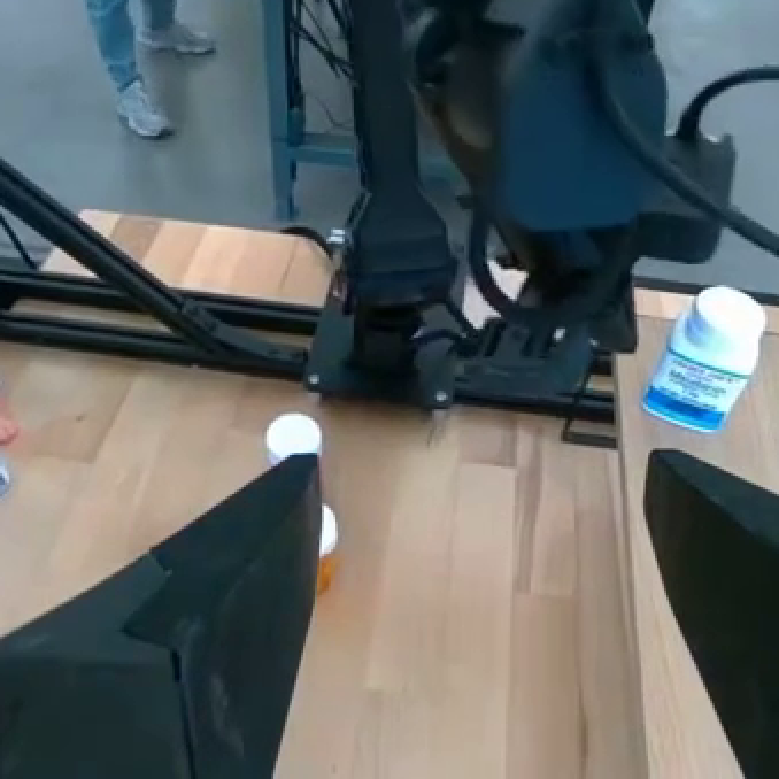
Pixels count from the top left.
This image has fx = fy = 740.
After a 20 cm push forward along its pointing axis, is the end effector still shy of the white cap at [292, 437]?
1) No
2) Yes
2
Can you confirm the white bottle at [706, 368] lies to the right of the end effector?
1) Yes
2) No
1
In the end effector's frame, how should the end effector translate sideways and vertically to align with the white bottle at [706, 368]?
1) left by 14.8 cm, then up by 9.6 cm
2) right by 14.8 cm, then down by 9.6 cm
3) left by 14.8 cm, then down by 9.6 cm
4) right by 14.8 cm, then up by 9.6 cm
2
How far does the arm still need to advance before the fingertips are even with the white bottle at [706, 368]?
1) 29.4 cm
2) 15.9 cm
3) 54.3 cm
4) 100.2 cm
1
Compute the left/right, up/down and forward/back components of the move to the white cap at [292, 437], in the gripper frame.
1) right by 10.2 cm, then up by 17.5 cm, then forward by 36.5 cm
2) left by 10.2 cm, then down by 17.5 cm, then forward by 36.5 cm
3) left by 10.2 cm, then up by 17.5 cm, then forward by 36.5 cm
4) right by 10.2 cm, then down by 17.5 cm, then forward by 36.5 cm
2
